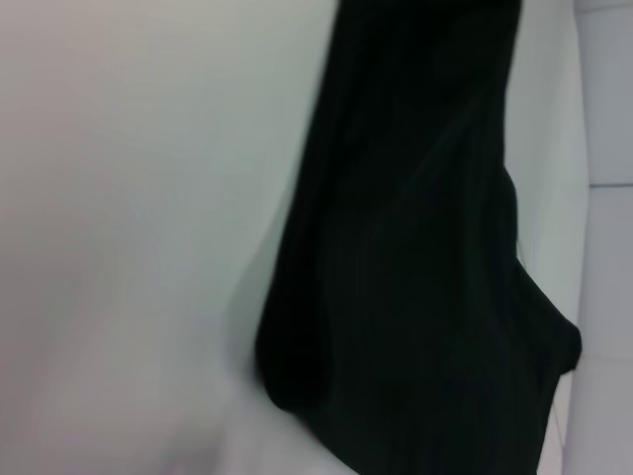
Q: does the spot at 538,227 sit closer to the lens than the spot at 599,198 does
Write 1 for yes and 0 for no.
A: 1
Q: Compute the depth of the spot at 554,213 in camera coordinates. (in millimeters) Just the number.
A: 821
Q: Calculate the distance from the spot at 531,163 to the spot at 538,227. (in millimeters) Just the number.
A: 88
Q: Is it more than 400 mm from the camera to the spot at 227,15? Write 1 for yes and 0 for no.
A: 0
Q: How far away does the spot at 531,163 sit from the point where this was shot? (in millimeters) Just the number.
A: 666
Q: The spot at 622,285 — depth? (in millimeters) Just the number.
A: 1106
